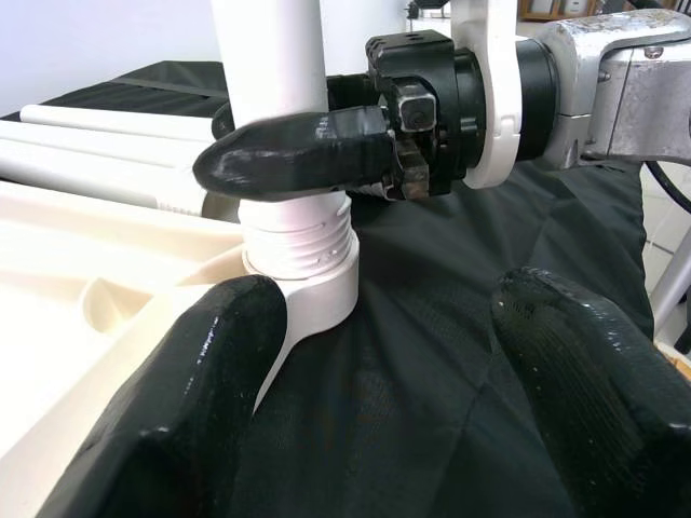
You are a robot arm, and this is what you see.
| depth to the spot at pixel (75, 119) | 0.336 m |
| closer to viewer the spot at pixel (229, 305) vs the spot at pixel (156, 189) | The spot at pixel (229, 305) |
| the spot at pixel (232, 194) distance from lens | 0.136 m |
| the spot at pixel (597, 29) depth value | 0.143 m |
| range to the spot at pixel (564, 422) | 0.071 m |
